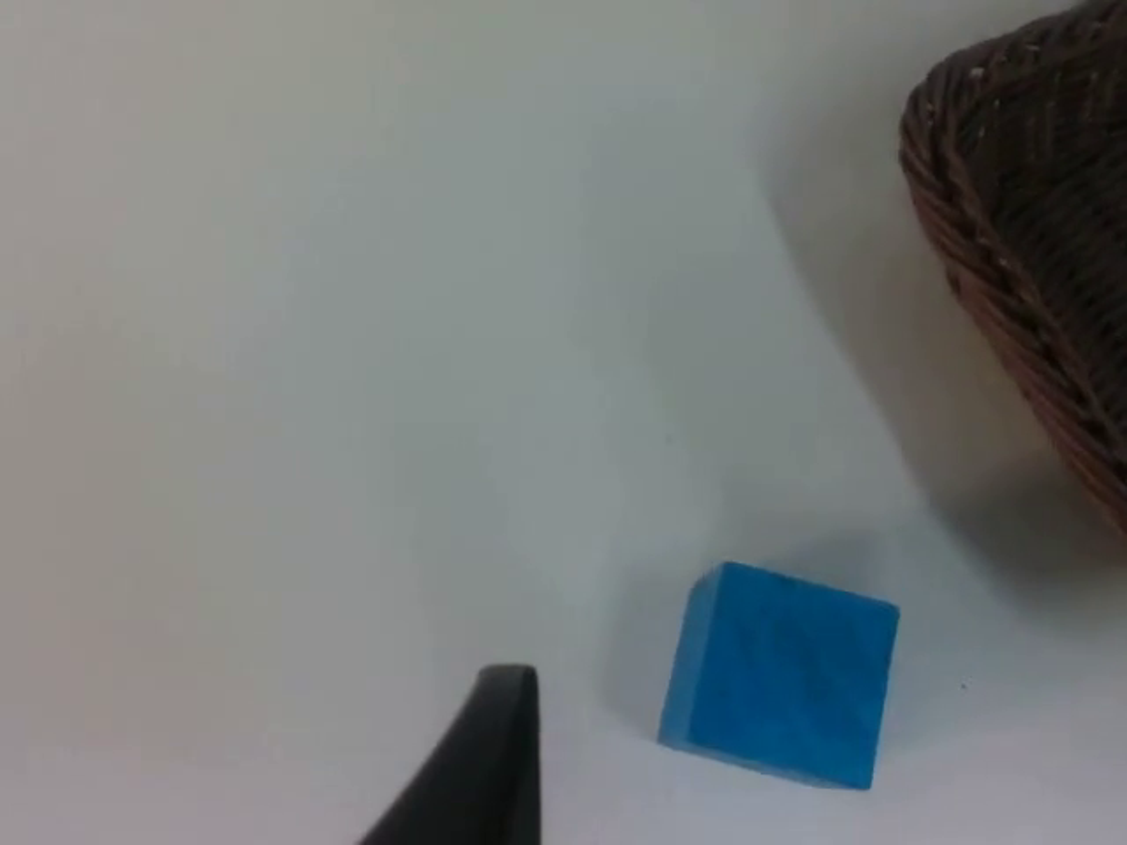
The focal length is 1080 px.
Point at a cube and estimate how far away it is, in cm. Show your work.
Position in the image: (779, 673)
Endpoints: (759, 770), (806, 582)
Apparent size = sqrt((806 - 759)^2 + (770 - 582)^2) = 194 px
True size ≈ 5.0 cm
Depth = focal length * true size / apparent size = 1080 * 5.0 / 194 = 27.8 cm
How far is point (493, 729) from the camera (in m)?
0.098
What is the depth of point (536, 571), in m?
0.331
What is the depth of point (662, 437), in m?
0.346
